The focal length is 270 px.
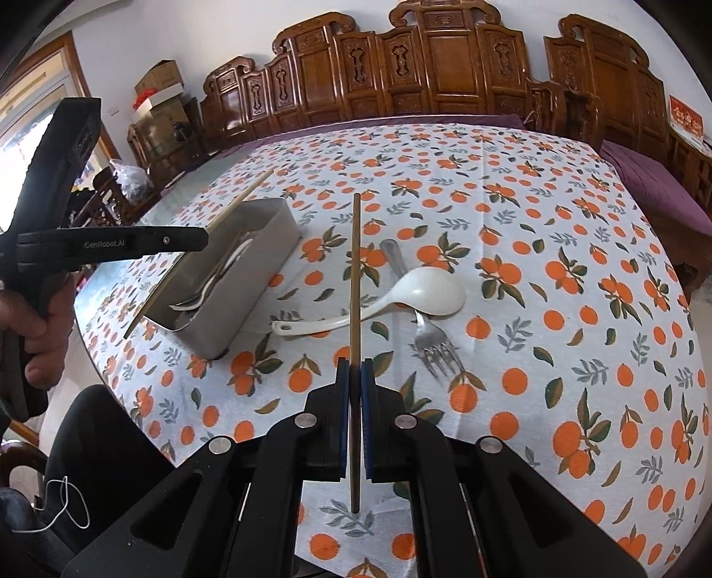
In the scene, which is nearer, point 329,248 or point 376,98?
point 329,248

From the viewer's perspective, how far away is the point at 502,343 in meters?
0.194

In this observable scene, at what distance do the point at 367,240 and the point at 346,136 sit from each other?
0.477 meters

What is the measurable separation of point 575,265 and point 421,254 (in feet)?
0.572

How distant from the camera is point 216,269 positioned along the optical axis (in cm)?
35.2

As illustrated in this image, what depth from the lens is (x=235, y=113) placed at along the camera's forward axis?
1431 mm

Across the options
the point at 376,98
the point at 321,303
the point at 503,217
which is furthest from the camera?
the point at 376,98

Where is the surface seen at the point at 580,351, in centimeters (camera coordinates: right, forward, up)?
(18.7, 16.6, -4.2)

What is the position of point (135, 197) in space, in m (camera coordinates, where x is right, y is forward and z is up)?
(-1.532, 1.365, 0.723)

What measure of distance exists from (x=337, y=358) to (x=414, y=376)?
0.065 m

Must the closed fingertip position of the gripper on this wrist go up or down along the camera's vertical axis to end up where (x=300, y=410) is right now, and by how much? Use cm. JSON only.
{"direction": "down", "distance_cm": 5.0}

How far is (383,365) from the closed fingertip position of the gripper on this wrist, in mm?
84

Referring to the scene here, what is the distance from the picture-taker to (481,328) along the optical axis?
0.681ft

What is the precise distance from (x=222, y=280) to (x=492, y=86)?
132.1 cm

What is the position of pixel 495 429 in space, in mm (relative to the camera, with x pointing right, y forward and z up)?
(97, 155, -89)

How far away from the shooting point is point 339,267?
29.4 cm

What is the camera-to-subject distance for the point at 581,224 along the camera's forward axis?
0.828ft

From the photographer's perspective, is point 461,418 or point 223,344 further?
point 223,344

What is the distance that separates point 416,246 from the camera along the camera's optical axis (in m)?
0.288

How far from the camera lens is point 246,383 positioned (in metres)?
0.225

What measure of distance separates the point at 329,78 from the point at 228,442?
159.5 centimetres

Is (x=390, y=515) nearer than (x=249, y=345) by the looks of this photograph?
Yes

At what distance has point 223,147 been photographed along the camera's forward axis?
1649 mm

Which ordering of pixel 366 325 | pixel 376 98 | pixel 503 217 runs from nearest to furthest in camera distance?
pixel 366 325, pixel 503 217, pixel 376 98

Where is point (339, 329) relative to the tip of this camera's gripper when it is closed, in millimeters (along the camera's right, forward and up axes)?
(-14, 113, 11)

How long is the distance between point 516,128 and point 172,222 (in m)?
1.195

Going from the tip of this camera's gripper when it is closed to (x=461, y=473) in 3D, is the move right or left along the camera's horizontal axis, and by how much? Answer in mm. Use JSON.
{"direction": "right", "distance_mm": 30}
